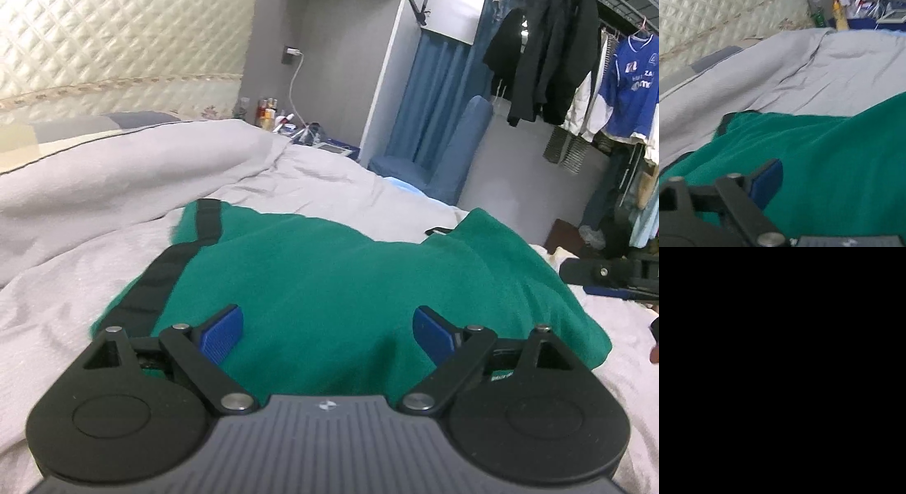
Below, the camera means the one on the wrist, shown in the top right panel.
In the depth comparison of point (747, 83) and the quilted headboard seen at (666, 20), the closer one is point (747, 83).
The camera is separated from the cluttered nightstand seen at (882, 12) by 115.6 centimetres.
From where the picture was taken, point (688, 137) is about 62.1 centimetres away.
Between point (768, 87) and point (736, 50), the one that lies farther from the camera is point (736, 50).
